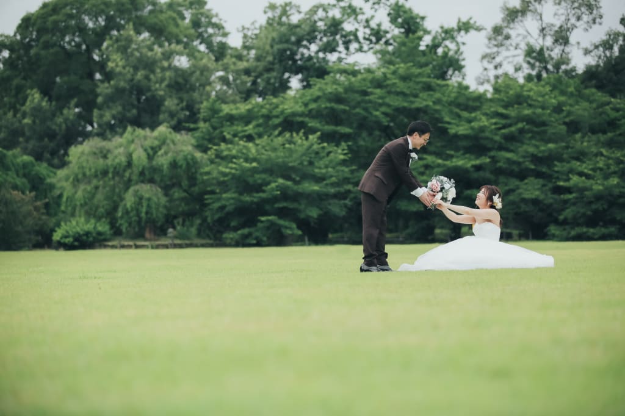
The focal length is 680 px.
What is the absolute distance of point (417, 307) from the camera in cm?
581

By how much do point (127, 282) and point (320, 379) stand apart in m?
6.95

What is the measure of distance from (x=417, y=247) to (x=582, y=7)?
28.7 meters

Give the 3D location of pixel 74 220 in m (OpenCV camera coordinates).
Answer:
(-11.58, 0.61, 32.97)

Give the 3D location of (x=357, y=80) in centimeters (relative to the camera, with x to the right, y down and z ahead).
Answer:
(263, -746, 3978)

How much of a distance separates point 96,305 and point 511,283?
4.65m

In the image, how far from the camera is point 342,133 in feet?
133

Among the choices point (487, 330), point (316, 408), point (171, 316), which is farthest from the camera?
point (171, 316)

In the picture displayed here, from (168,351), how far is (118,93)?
43.5 m

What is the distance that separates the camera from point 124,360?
3891 mm

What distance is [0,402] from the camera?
10.3 ft

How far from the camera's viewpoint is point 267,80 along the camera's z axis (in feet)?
161

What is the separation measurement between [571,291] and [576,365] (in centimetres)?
364

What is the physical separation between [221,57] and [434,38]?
18343 mm

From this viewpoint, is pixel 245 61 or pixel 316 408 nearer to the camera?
pixel 316 408

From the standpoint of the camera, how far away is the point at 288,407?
2.89 metres

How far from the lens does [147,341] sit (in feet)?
14.5

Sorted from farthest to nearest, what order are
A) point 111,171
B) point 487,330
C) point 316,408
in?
point 111,171, point 487,330, point 316,408

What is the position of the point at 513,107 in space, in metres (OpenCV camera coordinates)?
(11.57, -5.79, 39.16)

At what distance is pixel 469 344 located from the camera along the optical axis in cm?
412

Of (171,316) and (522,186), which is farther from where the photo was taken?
(522,186)

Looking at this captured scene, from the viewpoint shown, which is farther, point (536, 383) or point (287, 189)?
point (287, 189)

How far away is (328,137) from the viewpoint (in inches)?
1620
